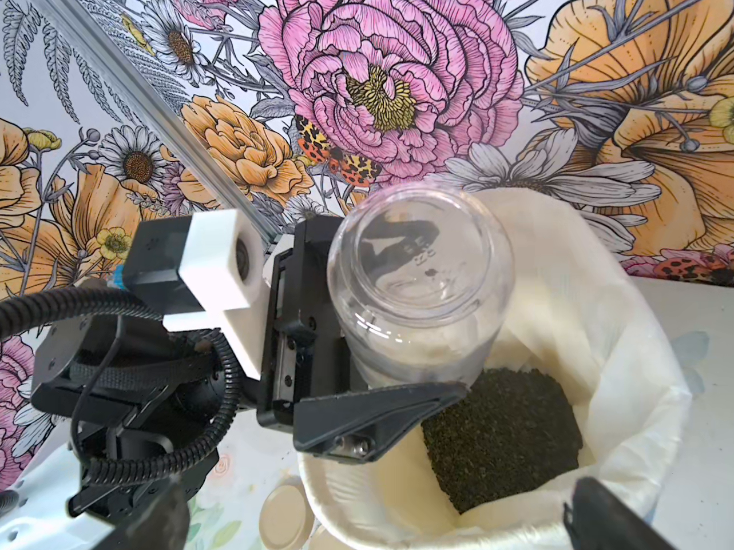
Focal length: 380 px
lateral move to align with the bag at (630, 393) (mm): right 154
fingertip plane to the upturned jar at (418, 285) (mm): 82
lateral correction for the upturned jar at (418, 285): right
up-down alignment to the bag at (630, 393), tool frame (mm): down 79
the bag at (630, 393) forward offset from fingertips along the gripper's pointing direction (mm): 121
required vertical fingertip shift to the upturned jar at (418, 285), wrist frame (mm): up 12
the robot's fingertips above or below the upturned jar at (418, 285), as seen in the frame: below
